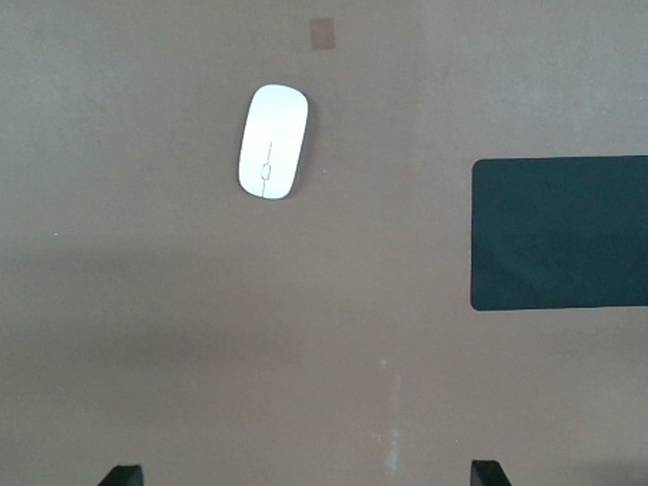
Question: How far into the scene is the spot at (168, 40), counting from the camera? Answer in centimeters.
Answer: 56.5

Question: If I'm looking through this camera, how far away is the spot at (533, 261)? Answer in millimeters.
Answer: 585

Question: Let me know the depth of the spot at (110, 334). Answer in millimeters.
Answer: 612

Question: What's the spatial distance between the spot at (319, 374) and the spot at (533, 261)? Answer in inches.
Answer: 10.4

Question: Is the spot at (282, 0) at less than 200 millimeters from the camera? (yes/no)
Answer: no

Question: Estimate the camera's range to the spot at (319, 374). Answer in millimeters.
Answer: 612

